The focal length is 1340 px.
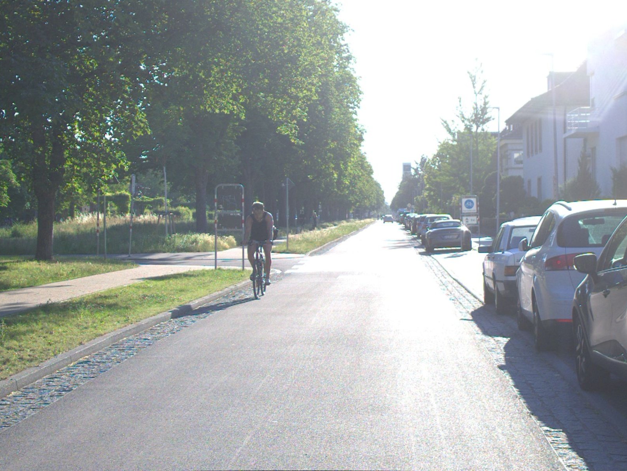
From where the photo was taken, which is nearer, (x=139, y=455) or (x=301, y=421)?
(x=139, y=455)

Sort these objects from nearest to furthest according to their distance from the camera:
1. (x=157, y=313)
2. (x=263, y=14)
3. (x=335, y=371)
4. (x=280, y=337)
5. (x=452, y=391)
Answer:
(x=452, y=391) → (x=335, y=371) → (x=280, y=337) → (x=157, y=313) → (x=263, y=14)

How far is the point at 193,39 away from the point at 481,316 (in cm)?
1451

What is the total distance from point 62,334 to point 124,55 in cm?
1599

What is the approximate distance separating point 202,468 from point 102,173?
1086 inches

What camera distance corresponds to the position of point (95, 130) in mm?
37405

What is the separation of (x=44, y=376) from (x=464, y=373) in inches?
152

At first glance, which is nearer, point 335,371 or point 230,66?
point 335,371

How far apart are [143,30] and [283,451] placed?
80.4 feet

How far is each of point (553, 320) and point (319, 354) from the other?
2404 millimetres

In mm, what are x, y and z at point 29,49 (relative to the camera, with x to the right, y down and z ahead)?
(-6643, -4325, 31342)

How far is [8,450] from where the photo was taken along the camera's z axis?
864 cm

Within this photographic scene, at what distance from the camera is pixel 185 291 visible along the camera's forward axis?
24.7 metres

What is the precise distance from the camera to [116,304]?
2049 cm

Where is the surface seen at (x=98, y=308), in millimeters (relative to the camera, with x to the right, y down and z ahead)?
(-3122, 1053, 19409)

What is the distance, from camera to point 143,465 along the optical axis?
26.3ft

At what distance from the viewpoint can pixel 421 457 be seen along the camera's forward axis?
8264 millimetres

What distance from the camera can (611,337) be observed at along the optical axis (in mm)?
10245

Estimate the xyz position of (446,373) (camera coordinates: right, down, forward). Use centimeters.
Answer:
(120, 124, 1220)

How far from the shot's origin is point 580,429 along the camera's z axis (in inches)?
373

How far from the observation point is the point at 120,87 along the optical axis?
116 feet

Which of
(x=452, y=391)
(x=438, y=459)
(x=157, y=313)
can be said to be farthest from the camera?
(x=157, y=313)

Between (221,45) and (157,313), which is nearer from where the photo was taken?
(157,313)
